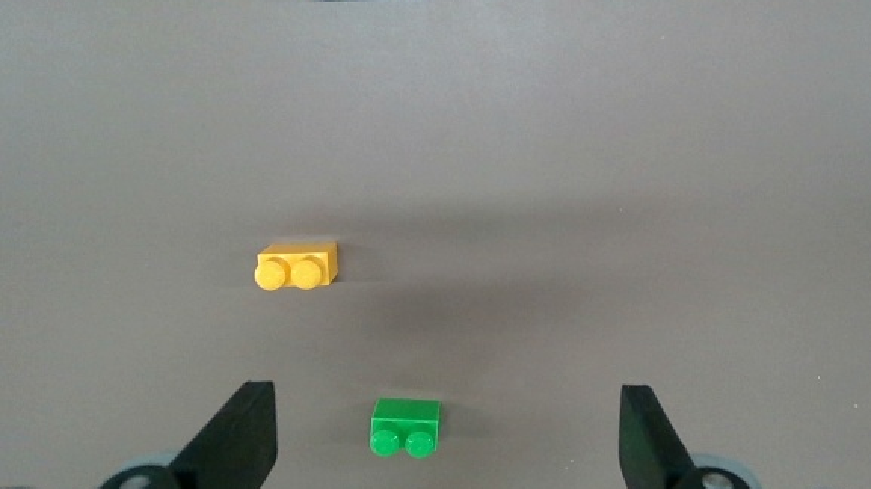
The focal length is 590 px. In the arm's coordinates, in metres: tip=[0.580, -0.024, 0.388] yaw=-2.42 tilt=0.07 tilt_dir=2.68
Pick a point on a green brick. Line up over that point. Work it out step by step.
Green brick: pixel (405, 426)
Spot straight below the gripper: (465, 178)
Gap right in the image ≈ -0.063 m
Gap up in the image ≈ -0.229 m
Image right, in the arm's axes = (cos(yaw), sin(yaw)) = (cos(-2.42), sin(-2.42)) = (-0.751, -0.661)
Image up, in the arm's axes = (-sin(yaw), cos(yaw)) = (0.661, -0.751)
Move = gap right * image right + gap up * image up = -0.063 * (-0.751, -0.661) + (-0.229) * (0.661, -0.751) = (-0.104, 0.214) m
Goal = tip + move = (0.580, -0.024) + (-0.104, 0.214) = (0.476, 0.190) m
Length of the move = sqrt((-0.104)^2 + 0.214^2) = 0.238 m
Lined up before the move (within 0.02 m)? 0.238 >= 0.02, so no
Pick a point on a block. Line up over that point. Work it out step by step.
Block: pixel (296, 266)
Spot straight below the gripper: (465, 178)
Gap right in the image ≈ -0.147 m
Gap up in the image ≈ -0.065 m
Image right, in the arm's axes = (cos(yaw), sin(yaw)) = (cos(-2.42), sin(-2.42)) = (-0.751, -0.661)
Image up, in the arm's axes = (-sin(yaw), cos(yaw)) = (0.661, -0.751)
Move = gap right * image right + gap up * image up = -0.147 * (-0.751, -0.661) + (-0.065) * (0.661, -0.751) = (0.067, 0.146) m
Goal = tip + move = (0.580, -0.024) + (0.067, 0.146) = (0.647, 0.122) m
Length of the move = sqrt(0.067^2 + 0.146^2) = 0.161 m
Lined up before the move (within 0.02 m)? 0.161 >= 0.02, so no
